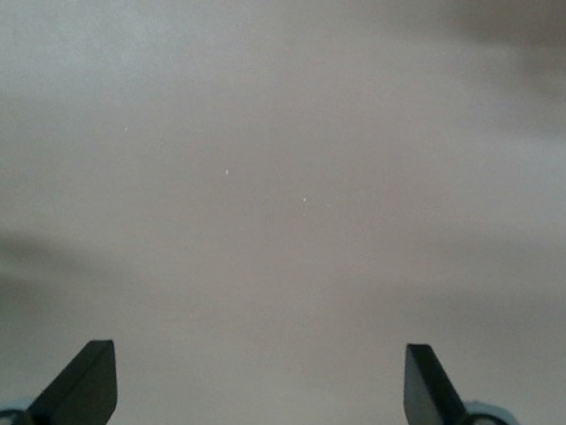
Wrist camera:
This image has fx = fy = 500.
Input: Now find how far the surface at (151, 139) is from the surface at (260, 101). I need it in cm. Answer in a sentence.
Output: The surface at (260, 101) and the surface at (151, 139) are 13.9cm apart.
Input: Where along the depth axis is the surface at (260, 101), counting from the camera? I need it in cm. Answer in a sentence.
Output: The surface at (260, 101) appears at a camera distance of 56.6cm.
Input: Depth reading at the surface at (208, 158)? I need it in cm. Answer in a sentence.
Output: The surface at (208, 158) appears at a camera distance of 58.4cm.
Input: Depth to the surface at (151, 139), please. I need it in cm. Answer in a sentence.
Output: The camera sees the surface at (151, 139) at a depth of 58.5cm.
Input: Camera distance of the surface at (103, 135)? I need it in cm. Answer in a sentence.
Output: The surface at (103, 135) sits 58.9cm from the camera.
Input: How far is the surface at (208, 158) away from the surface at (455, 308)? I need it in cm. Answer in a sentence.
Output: The distance from the surface at (208, 158) to the surface at (455, 308) is 34.6cm.
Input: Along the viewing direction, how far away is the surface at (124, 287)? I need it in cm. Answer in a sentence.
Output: As far as I can tell, the surface at (124, 287) is 62.7cm from the camera.
